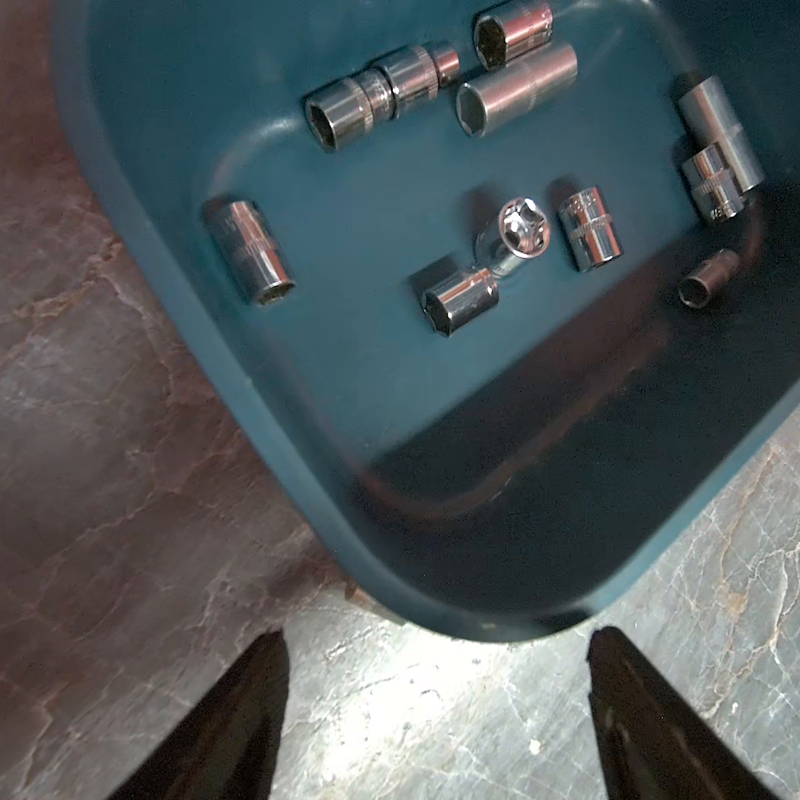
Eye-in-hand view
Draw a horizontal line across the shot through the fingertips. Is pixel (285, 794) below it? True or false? true
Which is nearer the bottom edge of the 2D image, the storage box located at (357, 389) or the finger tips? the finger tips
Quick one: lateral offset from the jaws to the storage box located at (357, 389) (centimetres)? left: 2.7 centimetres
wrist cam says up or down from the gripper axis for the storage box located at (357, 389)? up
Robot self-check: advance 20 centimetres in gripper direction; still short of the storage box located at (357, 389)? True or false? false
